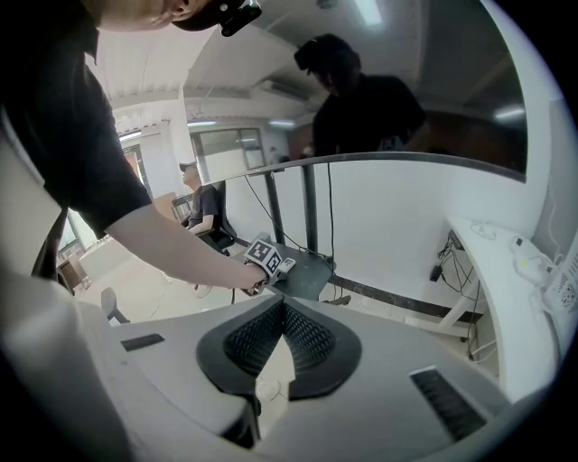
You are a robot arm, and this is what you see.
viewer distance to the spot at pixel <267, 185>: 63.3 centimeters.
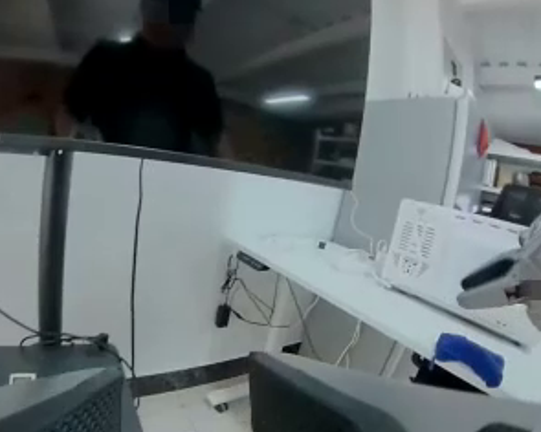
viewer distance to the spot at pixel <312, 423>: 7.9 centimeters.
